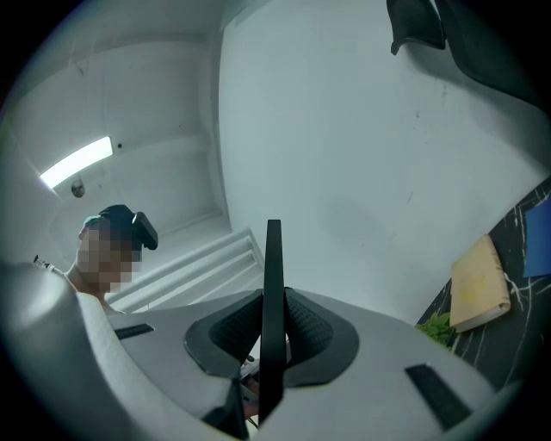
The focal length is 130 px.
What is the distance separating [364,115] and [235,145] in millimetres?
965

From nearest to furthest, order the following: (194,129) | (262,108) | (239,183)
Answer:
(262,108)
(239,183)
(194,129)

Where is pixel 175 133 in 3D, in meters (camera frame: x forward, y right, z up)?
(1.407, -1.452, 1.301)

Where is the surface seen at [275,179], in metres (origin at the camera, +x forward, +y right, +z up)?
(0.801, 0.010, 0.268)

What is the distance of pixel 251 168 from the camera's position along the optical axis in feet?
3.084

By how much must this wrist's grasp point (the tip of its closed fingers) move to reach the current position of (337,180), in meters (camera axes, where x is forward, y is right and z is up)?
(0.412, 0.283, 0.233)

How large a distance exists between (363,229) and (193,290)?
5.209ft

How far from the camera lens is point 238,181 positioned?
1172 millimetres

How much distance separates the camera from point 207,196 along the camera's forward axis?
7.022 feet

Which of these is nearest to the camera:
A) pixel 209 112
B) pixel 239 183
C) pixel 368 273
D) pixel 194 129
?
pixel 368 273

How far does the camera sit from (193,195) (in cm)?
195.9

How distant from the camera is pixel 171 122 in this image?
130.4 cm

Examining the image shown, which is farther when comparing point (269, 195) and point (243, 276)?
point (243, 276)

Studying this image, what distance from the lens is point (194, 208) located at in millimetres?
2046

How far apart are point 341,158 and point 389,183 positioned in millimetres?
212

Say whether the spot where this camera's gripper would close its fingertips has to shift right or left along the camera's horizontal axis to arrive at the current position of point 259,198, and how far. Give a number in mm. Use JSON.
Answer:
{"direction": "left", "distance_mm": 110}

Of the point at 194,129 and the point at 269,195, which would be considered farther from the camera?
the point at 194,129

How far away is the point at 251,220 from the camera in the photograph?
1.251 metres

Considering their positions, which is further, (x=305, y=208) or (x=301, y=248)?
(x=301, y=248)

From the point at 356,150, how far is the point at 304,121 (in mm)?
281

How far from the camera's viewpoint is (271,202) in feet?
3.023

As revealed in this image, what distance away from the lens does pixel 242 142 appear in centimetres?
90.7

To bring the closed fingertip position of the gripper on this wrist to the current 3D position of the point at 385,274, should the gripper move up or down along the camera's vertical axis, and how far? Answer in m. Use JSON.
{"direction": "down", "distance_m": 0.193}

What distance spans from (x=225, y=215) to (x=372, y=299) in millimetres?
2190

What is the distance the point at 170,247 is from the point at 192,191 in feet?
3.133

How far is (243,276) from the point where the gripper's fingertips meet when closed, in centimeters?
152.1

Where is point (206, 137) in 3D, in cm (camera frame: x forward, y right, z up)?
(160.5, -101.3, 125.6)
